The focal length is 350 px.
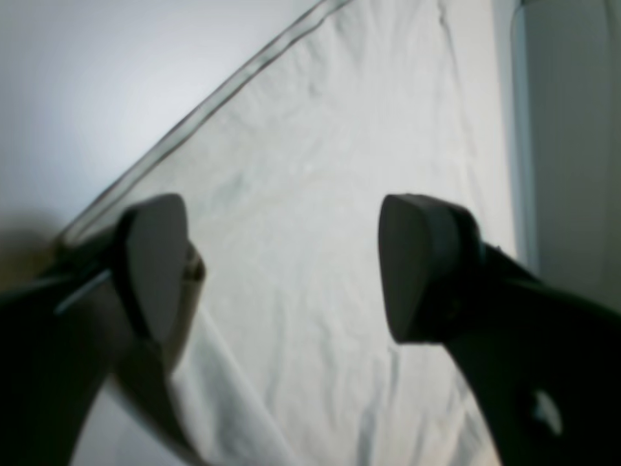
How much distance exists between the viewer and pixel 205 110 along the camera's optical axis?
178mm

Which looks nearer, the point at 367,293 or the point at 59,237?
the point at 59,237

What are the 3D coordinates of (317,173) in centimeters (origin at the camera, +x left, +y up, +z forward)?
(-0.5, 4.1, 24.4)

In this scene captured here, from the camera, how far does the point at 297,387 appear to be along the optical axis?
0.243 metres

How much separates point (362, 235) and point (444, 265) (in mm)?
212

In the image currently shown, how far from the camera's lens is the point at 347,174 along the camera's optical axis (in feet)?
0.878

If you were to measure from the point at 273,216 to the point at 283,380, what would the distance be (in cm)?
10.9

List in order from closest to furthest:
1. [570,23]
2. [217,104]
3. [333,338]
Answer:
[217,104], [333,338], [570,23]

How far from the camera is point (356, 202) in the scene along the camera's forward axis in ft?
0.912

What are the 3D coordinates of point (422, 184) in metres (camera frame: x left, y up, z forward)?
(-0.111, 0.048, 0.358)

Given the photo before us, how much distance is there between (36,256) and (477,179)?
0.472 meters

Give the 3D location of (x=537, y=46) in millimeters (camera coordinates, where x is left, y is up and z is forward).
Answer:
(-348, 285, 560)

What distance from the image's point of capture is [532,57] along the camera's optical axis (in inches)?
22.57

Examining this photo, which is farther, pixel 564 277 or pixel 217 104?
pixel 564 277

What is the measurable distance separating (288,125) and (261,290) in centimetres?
10.4

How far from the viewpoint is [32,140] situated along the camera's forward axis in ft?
0.413

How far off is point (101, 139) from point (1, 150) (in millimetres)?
35

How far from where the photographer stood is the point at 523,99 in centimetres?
59.3

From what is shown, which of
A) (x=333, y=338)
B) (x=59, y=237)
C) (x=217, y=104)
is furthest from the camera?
(x=333, y=338)

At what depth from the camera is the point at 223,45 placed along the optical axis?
18.4 centimetres

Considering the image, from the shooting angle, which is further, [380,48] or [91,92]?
[380,48]

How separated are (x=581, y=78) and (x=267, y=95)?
57.3cm

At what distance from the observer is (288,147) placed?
0.222 metres
